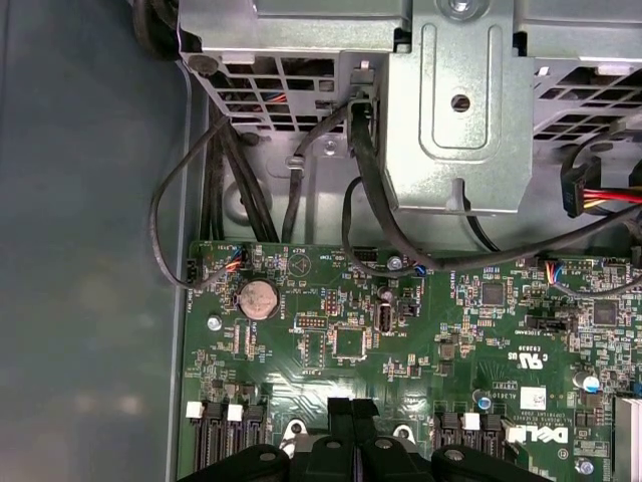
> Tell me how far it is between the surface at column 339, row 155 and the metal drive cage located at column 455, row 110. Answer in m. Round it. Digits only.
0.10
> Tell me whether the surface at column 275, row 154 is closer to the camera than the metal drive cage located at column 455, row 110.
no
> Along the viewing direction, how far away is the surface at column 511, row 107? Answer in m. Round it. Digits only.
0.13
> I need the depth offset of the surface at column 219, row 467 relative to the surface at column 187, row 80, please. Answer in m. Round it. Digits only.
-0.12
